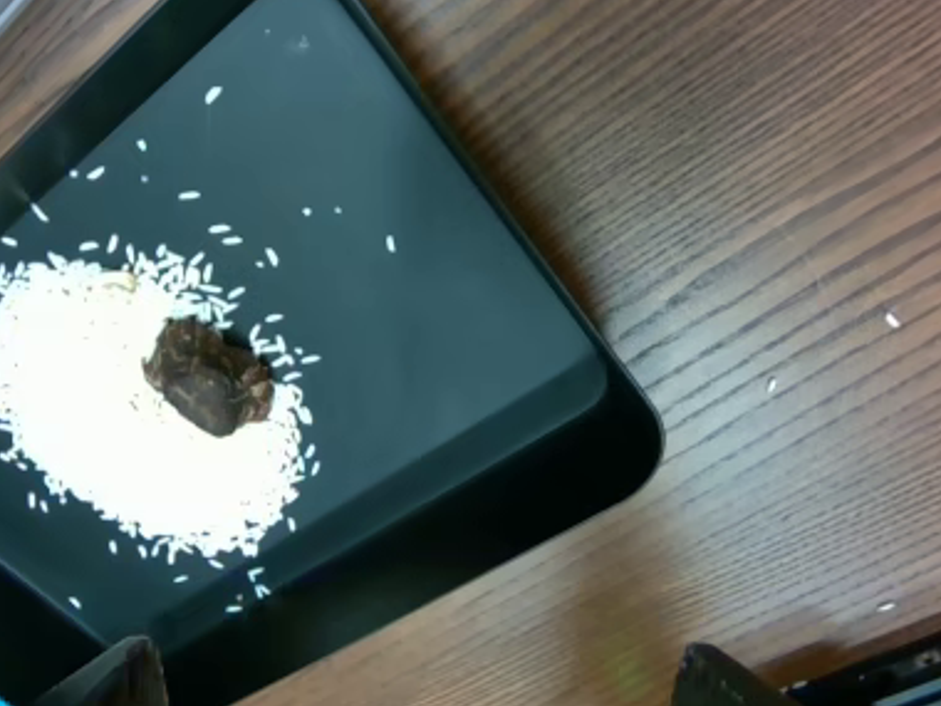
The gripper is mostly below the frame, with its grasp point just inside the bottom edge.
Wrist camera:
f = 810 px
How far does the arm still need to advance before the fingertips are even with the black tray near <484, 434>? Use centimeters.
18.4
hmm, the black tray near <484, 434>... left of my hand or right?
right
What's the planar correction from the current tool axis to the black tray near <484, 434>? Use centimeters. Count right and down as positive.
(2.4, 6.3)
